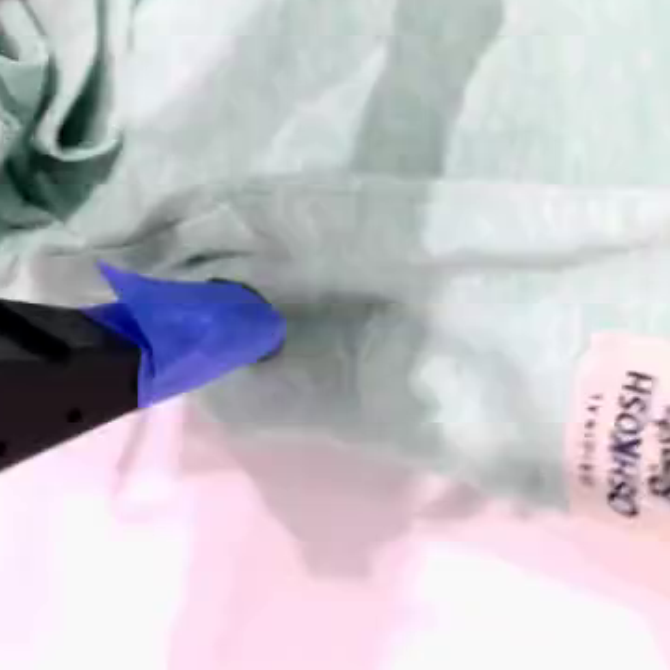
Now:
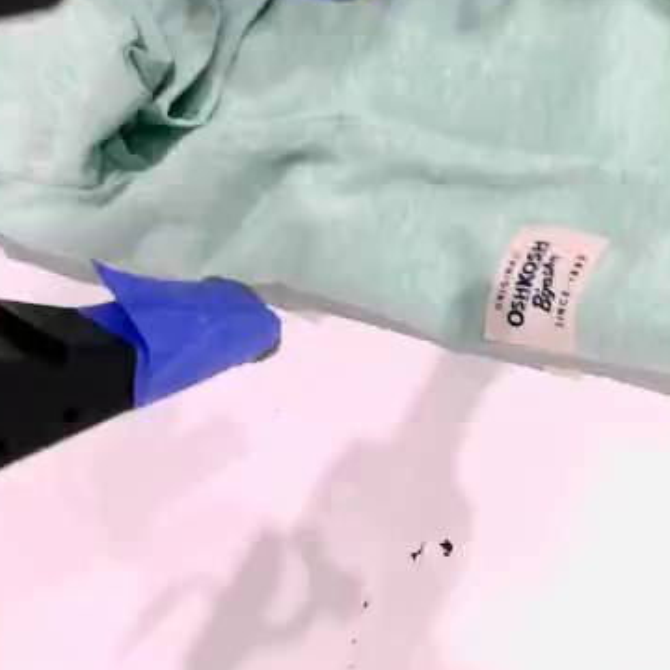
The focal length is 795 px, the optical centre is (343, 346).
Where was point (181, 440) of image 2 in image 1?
[203, 616]
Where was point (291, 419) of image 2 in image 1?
[330, 612]
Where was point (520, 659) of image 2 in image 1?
out of view
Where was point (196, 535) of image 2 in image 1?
out of view
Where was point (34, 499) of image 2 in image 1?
[60, 658]
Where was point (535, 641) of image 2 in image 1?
out of view
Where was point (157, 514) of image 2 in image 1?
out of view
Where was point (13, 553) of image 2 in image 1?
out of view
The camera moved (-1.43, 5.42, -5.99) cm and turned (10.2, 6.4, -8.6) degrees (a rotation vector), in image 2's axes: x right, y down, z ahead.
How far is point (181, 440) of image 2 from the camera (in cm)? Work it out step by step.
Match in image 1: (203, 616)
Lens distortion: too large to triangulate
Depth by eye ~ 20.4 cm
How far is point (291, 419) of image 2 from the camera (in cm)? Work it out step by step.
Match in image 1: (330, 612)
Lens distortion: too large to triangulate
Depth by eye ~ 18.8 cm
